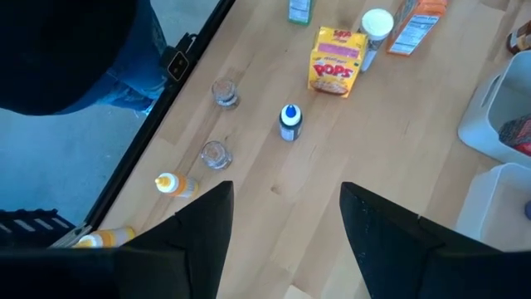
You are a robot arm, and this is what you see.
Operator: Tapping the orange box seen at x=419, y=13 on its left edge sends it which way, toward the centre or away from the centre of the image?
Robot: away from the centre
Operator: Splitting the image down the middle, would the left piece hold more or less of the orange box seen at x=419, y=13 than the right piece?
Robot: less
